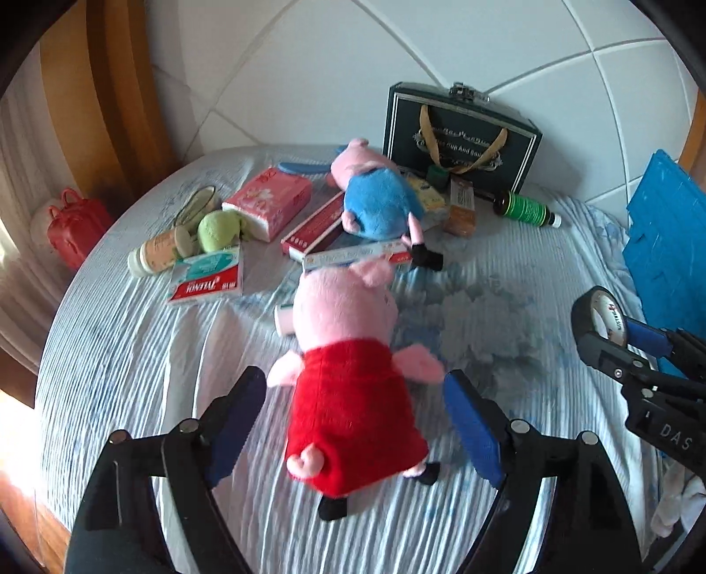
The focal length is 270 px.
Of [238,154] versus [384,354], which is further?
[238,154]

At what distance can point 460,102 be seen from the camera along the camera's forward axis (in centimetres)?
32.3

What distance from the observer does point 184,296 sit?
280 mm

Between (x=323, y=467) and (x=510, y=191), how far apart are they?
489 millimetres

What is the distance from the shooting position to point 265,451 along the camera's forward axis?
0.205 metres

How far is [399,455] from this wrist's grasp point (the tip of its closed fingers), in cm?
6.8

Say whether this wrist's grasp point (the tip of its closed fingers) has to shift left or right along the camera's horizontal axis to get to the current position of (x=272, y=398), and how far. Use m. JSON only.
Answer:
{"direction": "left", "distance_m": 0.073}

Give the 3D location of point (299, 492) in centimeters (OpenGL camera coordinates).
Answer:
(-4.4, -16.5, -18.5)

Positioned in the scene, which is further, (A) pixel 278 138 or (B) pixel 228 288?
(A) pixel 278 138

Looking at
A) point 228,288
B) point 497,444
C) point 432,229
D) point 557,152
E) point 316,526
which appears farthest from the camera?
point 557,152

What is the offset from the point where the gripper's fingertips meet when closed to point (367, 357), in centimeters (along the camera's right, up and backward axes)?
(1.1, -0.4, -4.6)

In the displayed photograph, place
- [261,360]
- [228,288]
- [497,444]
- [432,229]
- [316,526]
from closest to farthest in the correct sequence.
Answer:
[497,444] < [316,526] < [261,360] < [228,288] < [432,229]

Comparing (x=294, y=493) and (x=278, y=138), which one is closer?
(x=294, y=493)

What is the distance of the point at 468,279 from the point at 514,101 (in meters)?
0.433

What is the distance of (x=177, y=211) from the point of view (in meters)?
0.398

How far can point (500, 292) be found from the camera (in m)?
0.310

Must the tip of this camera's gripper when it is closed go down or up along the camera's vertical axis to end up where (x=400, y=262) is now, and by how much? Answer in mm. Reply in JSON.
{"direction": "up", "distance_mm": 77}

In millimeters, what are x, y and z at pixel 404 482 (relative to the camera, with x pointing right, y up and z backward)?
(46, -159, -192)

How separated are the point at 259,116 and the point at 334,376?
0.633m

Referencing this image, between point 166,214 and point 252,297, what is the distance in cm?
28.9

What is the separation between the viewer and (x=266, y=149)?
52.1 centimetres

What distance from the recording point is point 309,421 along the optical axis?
0.146 metres

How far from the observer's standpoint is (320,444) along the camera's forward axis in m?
0.133

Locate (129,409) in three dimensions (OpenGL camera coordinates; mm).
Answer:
(-248, -124, -208)

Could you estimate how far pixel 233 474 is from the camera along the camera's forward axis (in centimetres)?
18.9

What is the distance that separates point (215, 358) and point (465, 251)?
0.339m

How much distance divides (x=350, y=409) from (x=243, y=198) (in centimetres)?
30.3
